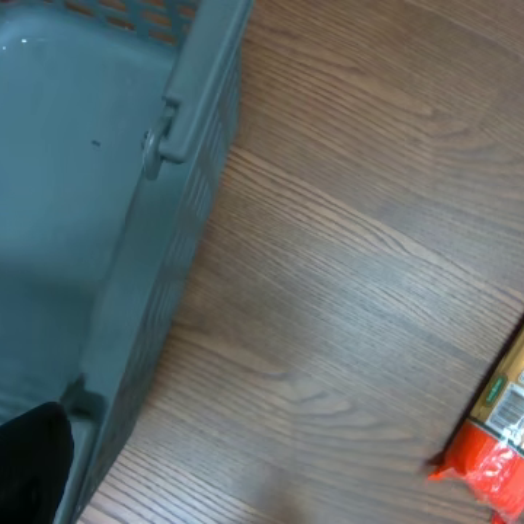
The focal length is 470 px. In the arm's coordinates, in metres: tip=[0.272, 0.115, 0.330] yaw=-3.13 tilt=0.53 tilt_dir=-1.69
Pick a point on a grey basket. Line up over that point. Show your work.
Grey basket: at (41, 111)
Spot straight below the gripper: (283, 327)
Error right in the image ≈ -0.218 m
Error up in the image ≈ 0.190 m
Image right, in the arm's axes = (cos(yaw), sin(yaw)) = (cos(-3.13), sin(-3.13)) = (-1.000, -0.012)
Image up, in the arm's axes = (-sin(yaw), cos(yaw)) = (0.012, -1.000)
Move = error right × image right + error up × image up = -0.218 × (-1.000, -0.012) + 0.190 × (0.012, -1.000) = (0.220, -0.187) m
New position = tip + move = (0.272, 0.115) + (0.220, -0.187) = (0.492, -0.072) m
Distance to move = √(0.220² + (-0.187)²) = 0.289 m
Already lined up (within 0.02 m)? 0.289 ≥ 0.02, so no
